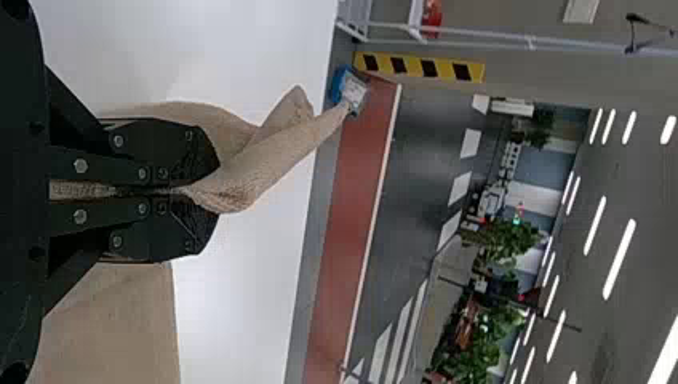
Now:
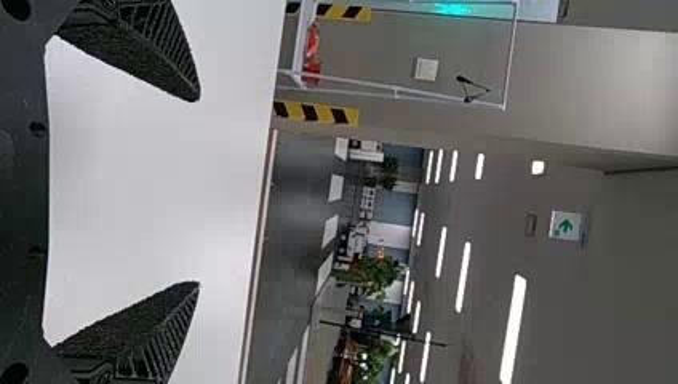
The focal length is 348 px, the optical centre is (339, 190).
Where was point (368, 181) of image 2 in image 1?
[513, 136]
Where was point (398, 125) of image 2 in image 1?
[533, 82]
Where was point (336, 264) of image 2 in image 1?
[464, 223]
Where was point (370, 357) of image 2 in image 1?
[492, 321]
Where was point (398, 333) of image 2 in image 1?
[528, 306]
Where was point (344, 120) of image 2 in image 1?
[466, 77]
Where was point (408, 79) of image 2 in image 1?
[554, 23]
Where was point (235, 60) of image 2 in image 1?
[267, 59]
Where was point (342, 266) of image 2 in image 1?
[471, 226]
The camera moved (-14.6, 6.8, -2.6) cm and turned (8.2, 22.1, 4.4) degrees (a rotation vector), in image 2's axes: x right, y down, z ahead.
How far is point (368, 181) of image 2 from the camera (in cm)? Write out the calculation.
Match in image 1: (513, 136)
Lens distortion: small
Corrected for the turn = (513, 136) rotated by (-8.2, -22.1, -4.4) degrees = (363, 183)
Disparity in x = 363 - 368 = -5 px, too small to triangulate
Depth by eye: about 1366.6 cm
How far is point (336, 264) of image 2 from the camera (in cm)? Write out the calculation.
Match in image 1: (464, 223)
Lens distortion: small
Corrected for the turn = (464, 223) rotated by (-8.2, -22.1, -4.4) degrees = (330, 267)
Disparity in x = 330 - 336 = -6 px, too small to triangulate
Depth by eye: about 906.6 cm
